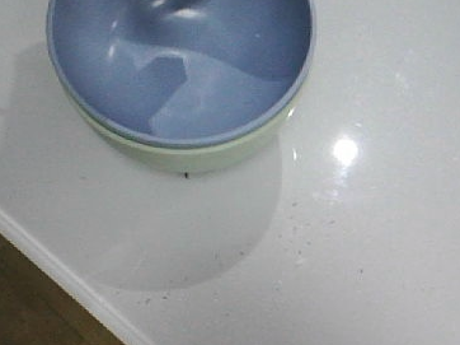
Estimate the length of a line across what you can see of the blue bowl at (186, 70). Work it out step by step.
Physical size ≈ 13.0 cm
Opposite edges: (48, 47), (310, 47)
Apparent size = 310 − 48 = 262 px
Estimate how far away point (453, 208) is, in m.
0.353
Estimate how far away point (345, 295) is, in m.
0.331
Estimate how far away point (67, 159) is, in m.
0.365
